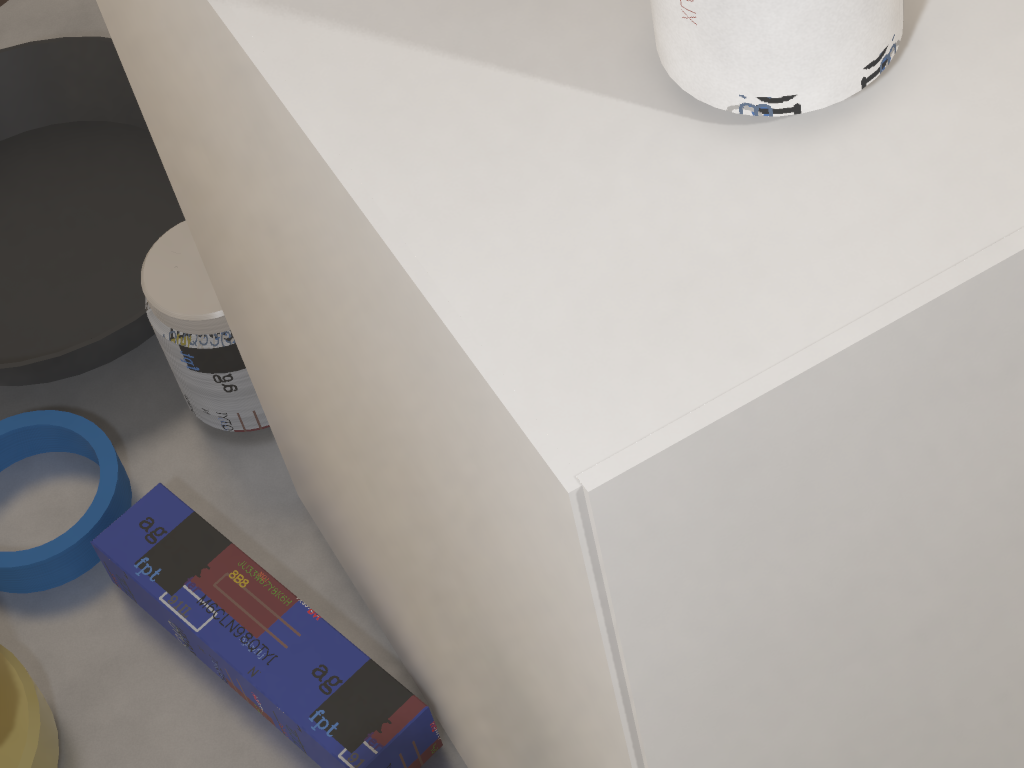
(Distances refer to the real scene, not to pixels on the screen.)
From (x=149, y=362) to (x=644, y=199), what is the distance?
2.197 ft

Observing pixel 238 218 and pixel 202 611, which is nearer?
pixel 238 218

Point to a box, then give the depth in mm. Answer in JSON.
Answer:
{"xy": [264, 639], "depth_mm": 981}

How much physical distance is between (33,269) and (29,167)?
3.11 inches

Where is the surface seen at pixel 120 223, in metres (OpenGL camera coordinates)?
(-0.217, 0.089, -1.199)

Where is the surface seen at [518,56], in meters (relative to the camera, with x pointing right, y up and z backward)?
(0.002, 0.082, -0.545)

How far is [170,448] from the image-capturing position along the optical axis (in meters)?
1.10

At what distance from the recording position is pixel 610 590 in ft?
1.62

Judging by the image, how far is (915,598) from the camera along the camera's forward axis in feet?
1.88

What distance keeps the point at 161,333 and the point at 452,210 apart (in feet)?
1.82

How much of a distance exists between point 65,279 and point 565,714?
24.91 inches

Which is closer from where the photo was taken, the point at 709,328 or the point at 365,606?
the point at 709,328

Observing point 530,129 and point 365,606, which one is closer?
point 530,129

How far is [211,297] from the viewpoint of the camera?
1.03 metres

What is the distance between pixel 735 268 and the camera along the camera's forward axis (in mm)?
493

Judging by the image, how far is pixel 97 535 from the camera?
1057mm

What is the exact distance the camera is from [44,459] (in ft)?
3.65

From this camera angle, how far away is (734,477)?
487 millimetres
